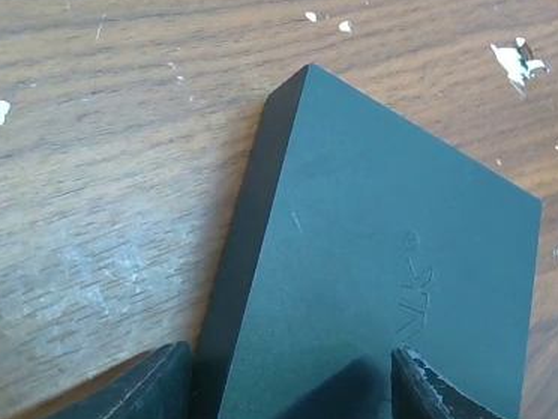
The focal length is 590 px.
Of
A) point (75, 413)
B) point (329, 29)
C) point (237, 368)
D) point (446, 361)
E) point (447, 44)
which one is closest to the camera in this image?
point (75, 413)

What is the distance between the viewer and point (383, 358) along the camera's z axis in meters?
0.147

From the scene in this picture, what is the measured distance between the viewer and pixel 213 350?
14.1 cm

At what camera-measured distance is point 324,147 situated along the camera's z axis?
15.6cm

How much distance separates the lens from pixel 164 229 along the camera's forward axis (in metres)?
0.159

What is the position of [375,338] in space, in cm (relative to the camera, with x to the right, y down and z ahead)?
(2.5, 3.3, 14.7)

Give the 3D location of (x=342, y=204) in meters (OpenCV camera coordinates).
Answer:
(0.017, -0.001, 0.153)

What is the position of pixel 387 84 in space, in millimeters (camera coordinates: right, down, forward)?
(39, -44, 210)

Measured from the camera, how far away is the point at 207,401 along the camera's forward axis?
13.2 centimetres

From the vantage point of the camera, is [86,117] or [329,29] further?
[329,29]

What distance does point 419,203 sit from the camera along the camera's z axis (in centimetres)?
16.4

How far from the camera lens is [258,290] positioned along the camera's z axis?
0.137m

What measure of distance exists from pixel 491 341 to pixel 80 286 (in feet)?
0.372

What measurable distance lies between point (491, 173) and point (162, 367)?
0.115 m

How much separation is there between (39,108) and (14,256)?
0.037m

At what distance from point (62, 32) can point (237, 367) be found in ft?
0.319

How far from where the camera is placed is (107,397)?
10.5cm

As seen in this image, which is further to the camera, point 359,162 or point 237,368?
point 359,162

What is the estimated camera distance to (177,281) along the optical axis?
157mm

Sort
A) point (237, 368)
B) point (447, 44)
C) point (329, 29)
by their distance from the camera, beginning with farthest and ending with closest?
point (447, 44) → point (329, 29) → point (237, 368)

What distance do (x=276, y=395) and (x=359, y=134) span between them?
2.89 inches

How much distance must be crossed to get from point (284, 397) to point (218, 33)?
109 mm
